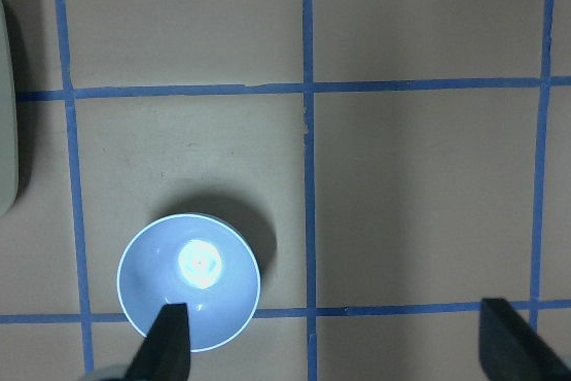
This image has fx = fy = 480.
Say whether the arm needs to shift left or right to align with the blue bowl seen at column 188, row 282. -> From what I can see, left.
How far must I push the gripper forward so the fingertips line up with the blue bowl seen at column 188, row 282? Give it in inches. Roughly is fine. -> I'd say 13 in.
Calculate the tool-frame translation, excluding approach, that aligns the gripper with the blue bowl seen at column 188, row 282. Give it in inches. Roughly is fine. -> It's 5 in to the left and 5 in down.
